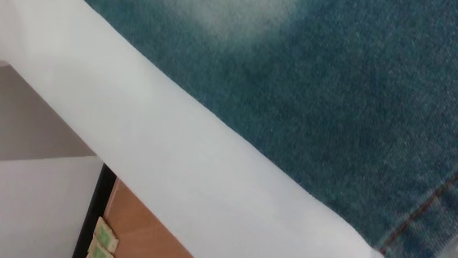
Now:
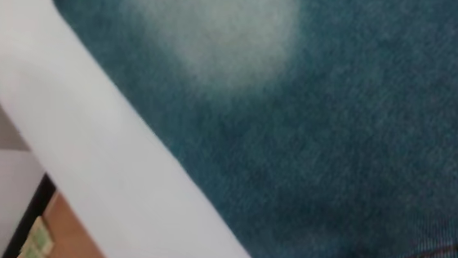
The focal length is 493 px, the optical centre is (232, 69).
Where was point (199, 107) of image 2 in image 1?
[224, 61]
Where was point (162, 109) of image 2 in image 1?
[191, 71]
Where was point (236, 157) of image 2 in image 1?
[264, 98]
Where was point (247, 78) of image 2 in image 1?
[263, 25]
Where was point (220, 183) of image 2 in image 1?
[253, 123]
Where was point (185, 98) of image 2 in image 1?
[210, 56]
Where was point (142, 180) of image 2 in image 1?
[184, 138]
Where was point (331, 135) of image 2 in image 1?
[346, 57]
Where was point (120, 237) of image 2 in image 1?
[172, 192]
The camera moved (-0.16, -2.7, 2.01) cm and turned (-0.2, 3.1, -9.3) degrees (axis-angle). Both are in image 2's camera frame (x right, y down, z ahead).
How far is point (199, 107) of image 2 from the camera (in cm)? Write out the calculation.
Same point in image 1: (224, 61)
Lens distortion: small
With the camera's turn undone = (224, 61) rotated by (0.2, -3.1, 9.3) degrees = (199, 56)
Shift in y = 56 − 107 = -51 px
Pixels from centre = 56 − 69 = -13 px
Depth = (focal length × move down − pixels from centre × move ahead) / shift = (493 × (-2.7) − (-13) × 2.01) / (-51) = (-1331.1 − (-26.13)) / (-51) = -1304.97 / (-51) = 25.6 cm
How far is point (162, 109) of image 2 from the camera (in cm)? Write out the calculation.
Same point in image 1: (191, 71)
Lens distortion: small
With the camera's turn undone = (191, 71) rotated by (0.2, -3.1, 9.3) degrees = (164, 60)
Shift in y = 60 − 109 = -49 px
Pixels from centre = 60 − 69 = -9 px
Depth = (focal length × move down − pixels from centre × move ahead) / shift = (493 × (-2.7) − (-9) × 2.01) / (-49) = (-1331.1 − (-18.09)) / (-49) = -1313.01 / (-49) = 26.8 cm
